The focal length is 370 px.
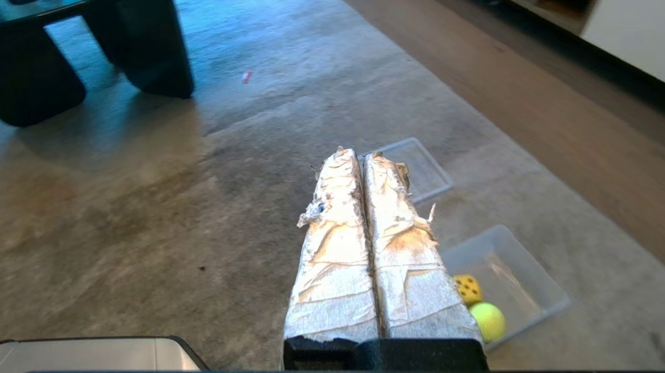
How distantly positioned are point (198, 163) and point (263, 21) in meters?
0.748

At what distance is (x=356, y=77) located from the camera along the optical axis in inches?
46.33

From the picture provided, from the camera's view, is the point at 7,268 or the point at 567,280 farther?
the point at 7,268

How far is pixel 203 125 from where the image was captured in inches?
42.23

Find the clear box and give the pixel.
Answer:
(524, 275)

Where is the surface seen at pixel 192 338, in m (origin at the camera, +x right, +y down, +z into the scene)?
(-0.270, 0.293, 0.702)

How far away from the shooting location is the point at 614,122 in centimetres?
100.7

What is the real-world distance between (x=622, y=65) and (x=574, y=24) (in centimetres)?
21.5

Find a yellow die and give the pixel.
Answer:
(468, 288)

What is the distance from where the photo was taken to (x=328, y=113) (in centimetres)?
107.7

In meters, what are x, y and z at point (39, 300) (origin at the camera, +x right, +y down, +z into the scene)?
(-0.620, 0.242, 0.764)

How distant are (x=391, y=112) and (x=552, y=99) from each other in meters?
0.475

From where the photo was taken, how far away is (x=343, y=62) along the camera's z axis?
1235 mm

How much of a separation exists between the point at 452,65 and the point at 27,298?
129.4 centimetres

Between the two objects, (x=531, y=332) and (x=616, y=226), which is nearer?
(x=531, y=332)

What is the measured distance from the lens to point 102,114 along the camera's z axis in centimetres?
112.9

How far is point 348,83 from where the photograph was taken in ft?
3.811

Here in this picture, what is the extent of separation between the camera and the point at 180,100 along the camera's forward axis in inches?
45.30

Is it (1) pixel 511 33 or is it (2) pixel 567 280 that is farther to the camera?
(1) pixel 511 33
